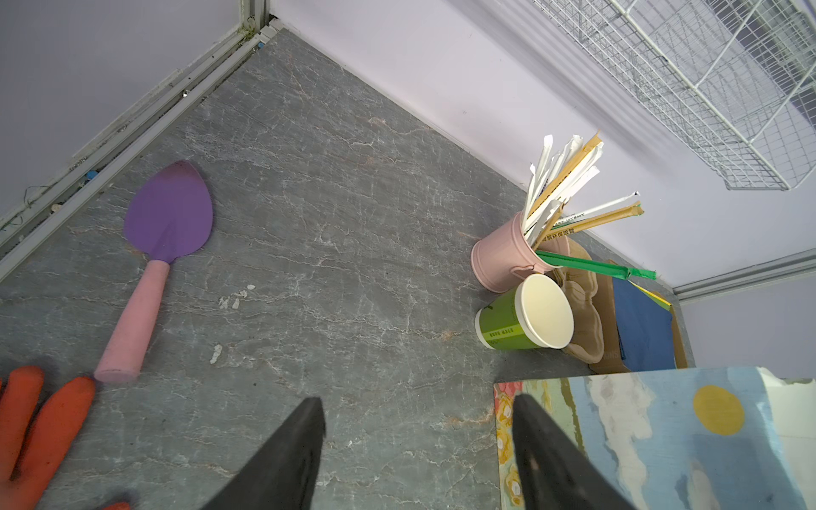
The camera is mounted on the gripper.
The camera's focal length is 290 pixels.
**Question:** Trimming the picture strip by strip from its top, does the purple trowel at column 168, row 218 survive longer than the green paper cup at column 528, row 317?
(A) yes
(B) no
**Answer:** B

**Question:** In a top-to-bottom list of what's in the photo, would the purple trowel at column 168, row 218 be placed ahead of the green paper cup at column 528, row 317?
(A) no
(B) yes
**Answer:** B

**Question:** If an outpainting tool extended the scene outward past the purple trowel at column 168, row 218, away from the green paper cup at column 528, row 317, which border would grow, right or left?
(A) left
(B) right
**Answer:** A

**Question:** In a left-right flipped copy of this picture, which side would the purple trowel at column 168, row 218 be on relative to the green paper cup at column 528, row 317, right or left?
(A) right
(B) left
**Answer:** A

